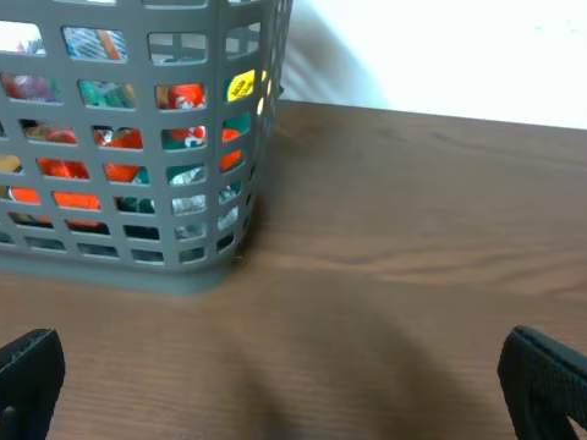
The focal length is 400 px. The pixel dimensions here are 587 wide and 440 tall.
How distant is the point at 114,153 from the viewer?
20.2 centimetres

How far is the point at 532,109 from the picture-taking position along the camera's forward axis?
23.39 inches

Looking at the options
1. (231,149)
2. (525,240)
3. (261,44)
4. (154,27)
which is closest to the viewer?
(154,27)

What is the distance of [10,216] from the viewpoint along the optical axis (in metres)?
0.245

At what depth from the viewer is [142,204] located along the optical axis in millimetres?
237

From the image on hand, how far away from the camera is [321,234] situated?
372 millimetres

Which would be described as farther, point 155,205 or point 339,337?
point 339,337

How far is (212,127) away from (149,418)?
0.173m

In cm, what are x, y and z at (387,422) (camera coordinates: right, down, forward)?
(5.7, 12.3, 24.2)

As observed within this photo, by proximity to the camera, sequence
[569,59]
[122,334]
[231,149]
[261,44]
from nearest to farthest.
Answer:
[261,44] → [231,149] → [122,334] → [569,59]

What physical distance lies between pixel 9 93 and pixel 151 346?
17.4cm

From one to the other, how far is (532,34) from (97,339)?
24.40 inches

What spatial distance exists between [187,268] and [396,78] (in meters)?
0.449

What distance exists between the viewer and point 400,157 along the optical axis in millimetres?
498

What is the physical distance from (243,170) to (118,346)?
5.84 inches

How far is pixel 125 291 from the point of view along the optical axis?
11.88 inches

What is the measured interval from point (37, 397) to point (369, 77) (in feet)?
1.904

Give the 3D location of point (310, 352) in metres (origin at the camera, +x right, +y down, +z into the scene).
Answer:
(0.011, 0.092, 0.275)

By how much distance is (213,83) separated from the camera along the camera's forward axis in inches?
7.02

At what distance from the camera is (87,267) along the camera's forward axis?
0.947 feet

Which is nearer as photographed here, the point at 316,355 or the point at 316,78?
the point at 316,355

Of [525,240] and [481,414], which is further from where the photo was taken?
[525,240]

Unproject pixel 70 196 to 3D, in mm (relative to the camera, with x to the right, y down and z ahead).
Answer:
(-132, -14, 230)
